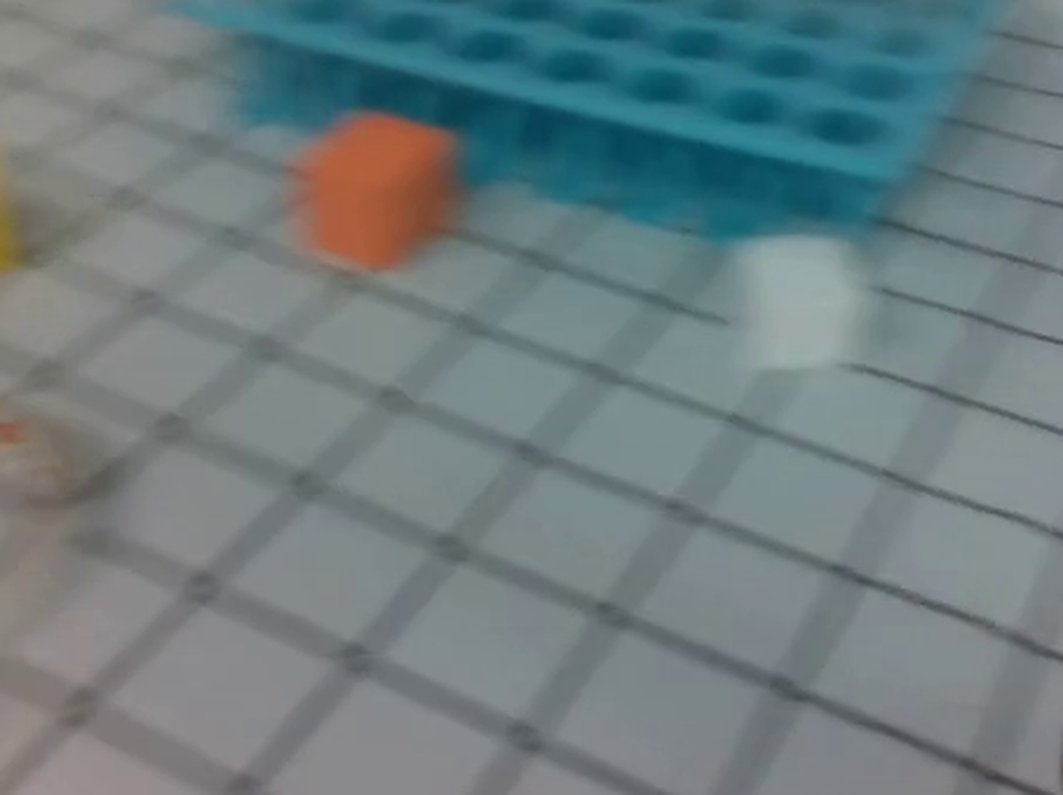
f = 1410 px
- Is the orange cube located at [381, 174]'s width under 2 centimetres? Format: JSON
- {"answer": false}
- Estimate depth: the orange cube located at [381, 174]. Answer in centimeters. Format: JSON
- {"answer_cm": 41.4}
